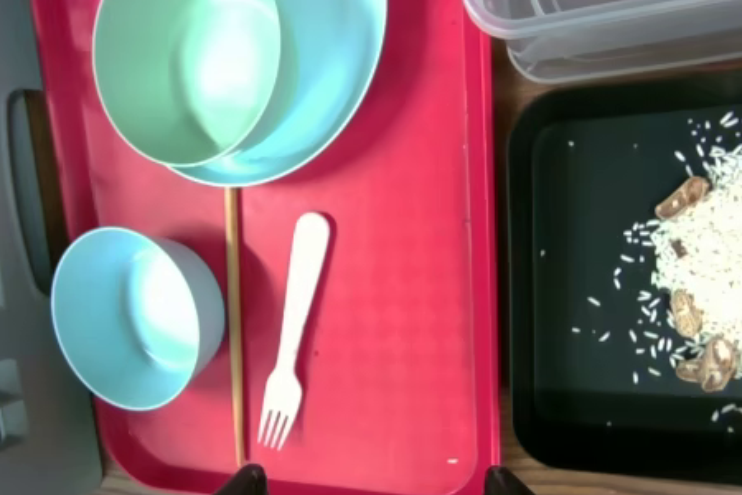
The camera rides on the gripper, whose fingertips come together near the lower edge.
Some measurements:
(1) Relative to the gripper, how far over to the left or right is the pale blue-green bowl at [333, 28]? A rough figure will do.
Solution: For the pale blue-green bowl at [333, 28]: 24 mm to the left.
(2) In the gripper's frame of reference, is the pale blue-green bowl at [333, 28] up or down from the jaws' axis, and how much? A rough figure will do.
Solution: The up/down move of the end effector in its own frame that lines it up with the pale blue-green bowl at [333, 28] is 82 mm up.
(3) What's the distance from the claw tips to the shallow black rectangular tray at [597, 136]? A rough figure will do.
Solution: Estimated at 240 mm.
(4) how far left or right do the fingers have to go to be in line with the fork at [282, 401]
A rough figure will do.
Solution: Just about 63 mm to the left.
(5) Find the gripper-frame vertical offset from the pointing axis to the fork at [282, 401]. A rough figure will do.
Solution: For the arm to point straight at the fork at [282, 401], its up/down shift in the gripper frame is 143 mm down.
